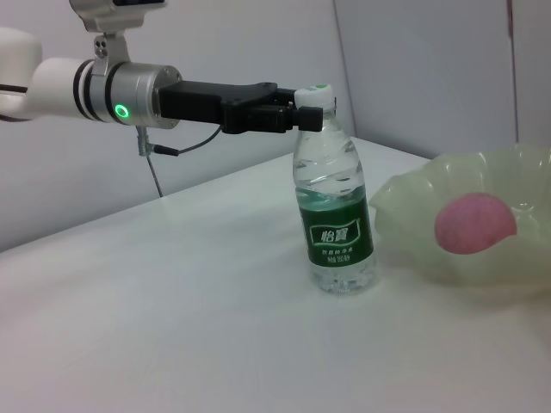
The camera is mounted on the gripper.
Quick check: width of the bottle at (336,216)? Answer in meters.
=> Best guess: 0.058 meters.
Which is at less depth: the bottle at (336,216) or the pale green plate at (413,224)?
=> The bottle, I think.
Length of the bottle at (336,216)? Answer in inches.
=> close to 7.1 inches
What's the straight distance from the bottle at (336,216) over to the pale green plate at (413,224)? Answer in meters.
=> They're about 0.131 meters apart.
